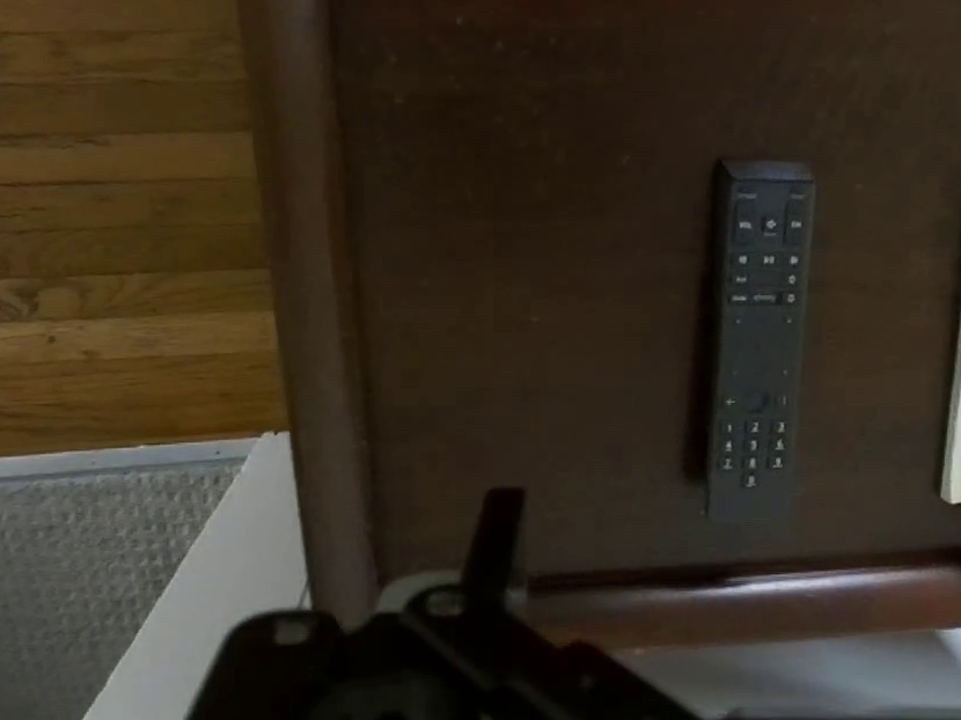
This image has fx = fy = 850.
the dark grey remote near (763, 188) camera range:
0.39 metres.
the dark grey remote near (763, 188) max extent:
0.18 metres.
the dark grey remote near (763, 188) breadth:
0.04 metres.
